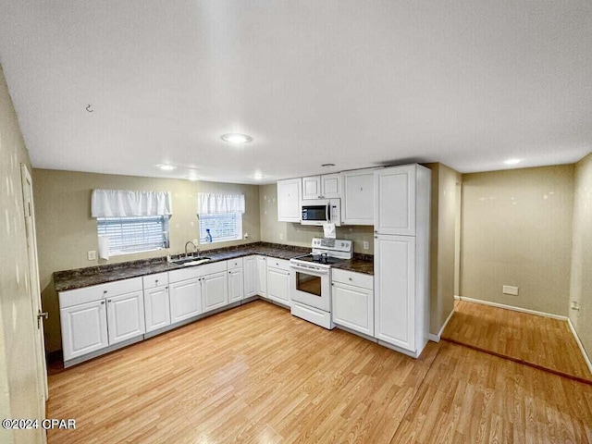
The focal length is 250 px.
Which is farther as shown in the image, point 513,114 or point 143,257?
point 143,257

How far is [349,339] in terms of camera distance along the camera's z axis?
325cm

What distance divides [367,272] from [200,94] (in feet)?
8.82

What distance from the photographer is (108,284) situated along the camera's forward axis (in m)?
2.93

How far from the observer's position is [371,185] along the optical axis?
10.9 ft

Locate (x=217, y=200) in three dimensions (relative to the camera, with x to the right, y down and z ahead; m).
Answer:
(-1.47, -0.41, 4.63)

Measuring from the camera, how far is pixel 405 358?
9.25 ft

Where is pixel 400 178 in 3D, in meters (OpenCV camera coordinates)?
(1.17, -0.49, 2.75)

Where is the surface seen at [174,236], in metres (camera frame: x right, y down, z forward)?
(-2.02, 0.24, 4.09)

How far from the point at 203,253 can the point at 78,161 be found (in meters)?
2.27

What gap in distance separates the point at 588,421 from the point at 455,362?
3.12ft

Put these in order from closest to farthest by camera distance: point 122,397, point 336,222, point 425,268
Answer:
point 122,397
point 425,268
point 336,222

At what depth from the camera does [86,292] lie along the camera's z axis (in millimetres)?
2785

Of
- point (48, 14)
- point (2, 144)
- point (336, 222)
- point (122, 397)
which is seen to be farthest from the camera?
point (336, 222)

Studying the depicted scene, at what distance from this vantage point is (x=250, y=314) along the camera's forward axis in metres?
4.02

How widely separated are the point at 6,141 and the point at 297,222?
368 centimetres

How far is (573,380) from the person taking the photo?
2363 millimetres

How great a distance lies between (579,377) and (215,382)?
3.53m

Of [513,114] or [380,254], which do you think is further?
[380,254]

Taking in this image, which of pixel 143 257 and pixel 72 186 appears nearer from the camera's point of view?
pixel 72 186

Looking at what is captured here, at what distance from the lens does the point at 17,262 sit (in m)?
1.07

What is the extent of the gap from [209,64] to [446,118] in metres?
1.41

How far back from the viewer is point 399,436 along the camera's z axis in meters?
1.86
